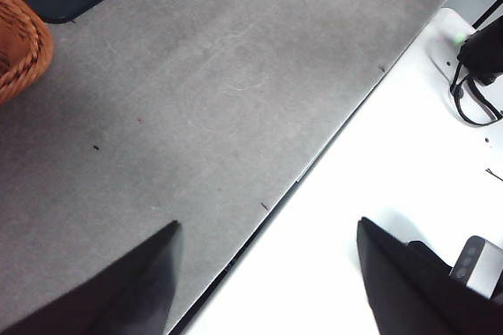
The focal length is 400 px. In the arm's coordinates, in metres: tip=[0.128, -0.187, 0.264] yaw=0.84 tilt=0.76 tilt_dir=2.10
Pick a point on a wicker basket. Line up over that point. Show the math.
Wicker basket: at (16, 37)
Going straight down, the gripper lands at: (194, 267)
Offset right in the image ~ -0.150 m
Offset up in the image ~ 0.163 m
Image right, in the arm's axes = (cos(yaw), sin(yaw)) = (cos(0.84), sin(0.84)) = (0.667, 0.745)
Image up, in the arm's axes = (-sin(yaw), cos(yaw)) = (-0.745, 0.667)
Move = offset right * image right + offset up * image up = -0.150 * (0.667, 0.745) + 0.163 * (-0.745, 0.667) = (-0.221, -0.003) m
Goal = tip + move = (0.128, -0.187) + (-0.221, -0.003) = (-0.093, -0.190) m
Length of the move = sqrt((-0.221)**2 + (-0.003)**2) = 0.221 m
Already lined up (within 0.02 m)? 0.221 >= 0.02, so no
